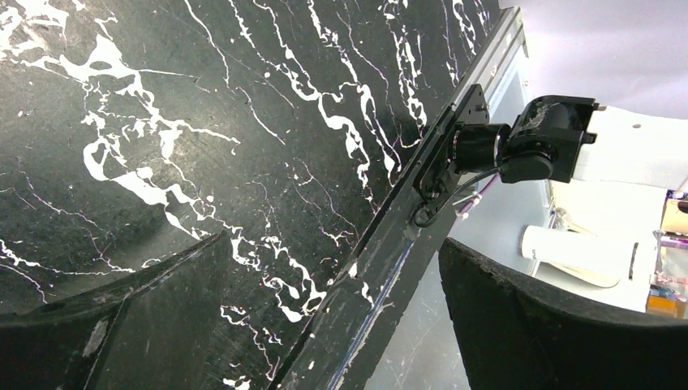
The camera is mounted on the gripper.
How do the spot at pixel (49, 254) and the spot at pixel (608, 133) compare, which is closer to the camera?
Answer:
spot at pixel (49, 254)
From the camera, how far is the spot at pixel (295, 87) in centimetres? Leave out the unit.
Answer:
27.1
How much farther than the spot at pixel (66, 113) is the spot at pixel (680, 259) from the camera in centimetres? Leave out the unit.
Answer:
204.9
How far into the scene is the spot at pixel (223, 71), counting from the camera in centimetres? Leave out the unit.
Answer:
22.9
